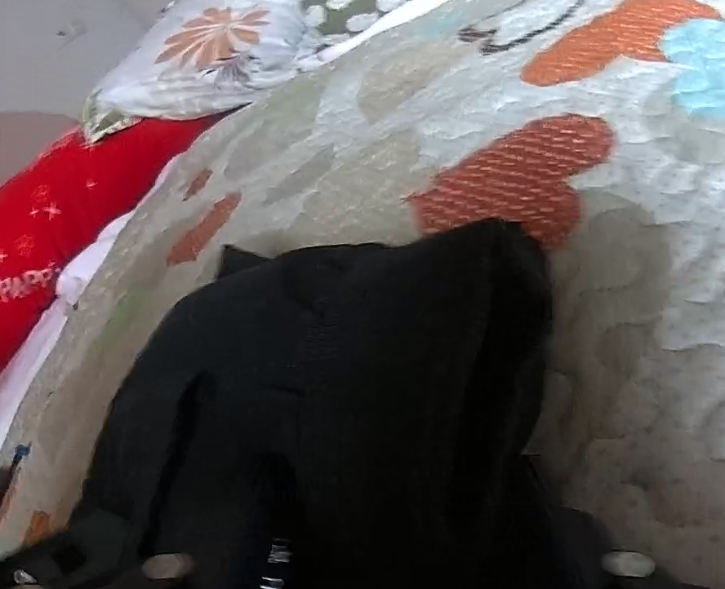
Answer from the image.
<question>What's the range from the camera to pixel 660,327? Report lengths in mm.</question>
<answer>116 millimetres</answer>
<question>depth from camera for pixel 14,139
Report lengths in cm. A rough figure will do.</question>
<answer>153 centimetres</answer>
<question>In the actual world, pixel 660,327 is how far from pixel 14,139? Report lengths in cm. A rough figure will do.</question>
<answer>209 centimetres</answer>
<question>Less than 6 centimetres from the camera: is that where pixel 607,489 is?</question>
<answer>Nope</answer>
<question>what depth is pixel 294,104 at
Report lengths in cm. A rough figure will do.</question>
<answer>48 centimetres</answer>
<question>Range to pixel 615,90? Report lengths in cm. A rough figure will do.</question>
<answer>19 centimetres</answer>
